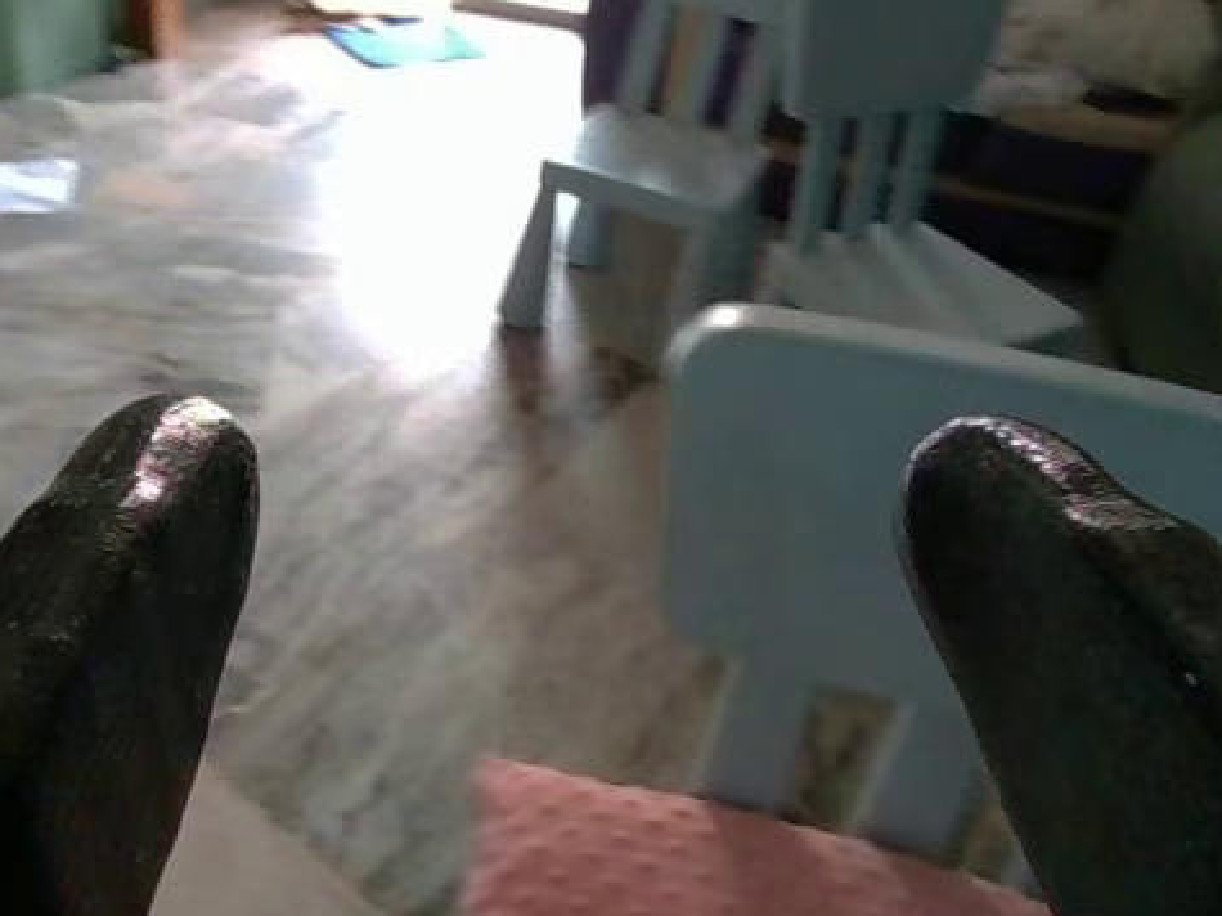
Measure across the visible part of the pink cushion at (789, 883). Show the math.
Physical span ≈ 23.8 cm
Opposite edges: (469, 883), (986, 883)
Apparent span = 986 − 469 = 517 px
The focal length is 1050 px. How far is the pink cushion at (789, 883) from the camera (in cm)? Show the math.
Depth = focal length × physical span ÷ apparent span = 1050 × 23.8 ÷ 517 = 48.3 cm
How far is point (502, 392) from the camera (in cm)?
125.1
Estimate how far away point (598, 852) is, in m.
0.481
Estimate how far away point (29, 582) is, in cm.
6.9
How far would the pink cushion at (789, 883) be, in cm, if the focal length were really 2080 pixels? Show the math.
Depth = focal length × physical span ÷ apparent span = 2080 × 23.8 ÷ 517 = 95.8 cm
